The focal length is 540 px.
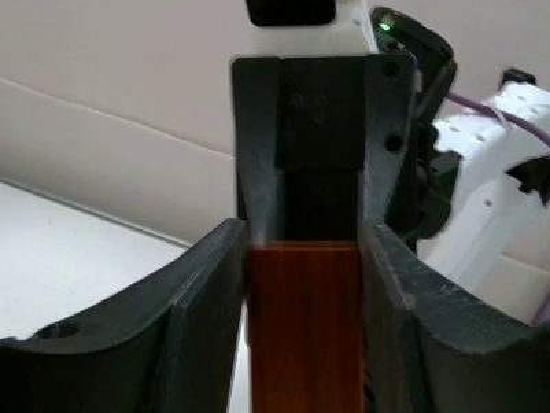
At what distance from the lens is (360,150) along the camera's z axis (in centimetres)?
23.2

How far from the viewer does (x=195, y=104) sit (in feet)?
2.747

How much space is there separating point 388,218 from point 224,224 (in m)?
0.083

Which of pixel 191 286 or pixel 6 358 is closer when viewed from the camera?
pixel 6 358

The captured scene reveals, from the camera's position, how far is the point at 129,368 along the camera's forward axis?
0.215ft

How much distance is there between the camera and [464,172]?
38.6cm

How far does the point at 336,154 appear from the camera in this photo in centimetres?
23.4

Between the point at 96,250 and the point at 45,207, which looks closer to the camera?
the point at 96,250

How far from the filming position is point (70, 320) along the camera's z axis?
3.32 inches

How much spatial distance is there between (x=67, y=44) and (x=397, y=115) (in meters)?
0.774

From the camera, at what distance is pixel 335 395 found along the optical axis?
0.148m

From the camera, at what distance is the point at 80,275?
2.422ft

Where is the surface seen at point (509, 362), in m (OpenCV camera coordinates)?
(0.017, 0.012, 0.039)

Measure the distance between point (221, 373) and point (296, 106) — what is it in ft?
0.471

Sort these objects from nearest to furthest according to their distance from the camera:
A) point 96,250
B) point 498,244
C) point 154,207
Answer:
point 498,244
point 96,250
point 154,207

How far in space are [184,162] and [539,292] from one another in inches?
23.34

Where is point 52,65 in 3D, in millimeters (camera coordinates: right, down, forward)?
(-352, -226, 870)

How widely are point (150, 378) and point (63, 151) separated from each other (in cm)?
92.0

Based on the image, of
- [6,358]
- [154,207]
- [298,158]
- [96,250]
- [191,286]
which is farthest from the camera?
[154,207]

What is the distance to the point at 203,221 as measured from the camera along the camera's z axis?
90.5 cm

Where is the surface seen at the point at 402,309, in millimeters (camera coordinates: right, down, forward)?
(20, 16, 83)

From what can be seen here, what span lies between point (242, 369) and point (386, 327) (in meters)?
0.598

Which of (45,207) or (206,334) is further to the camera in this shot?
(45,207)
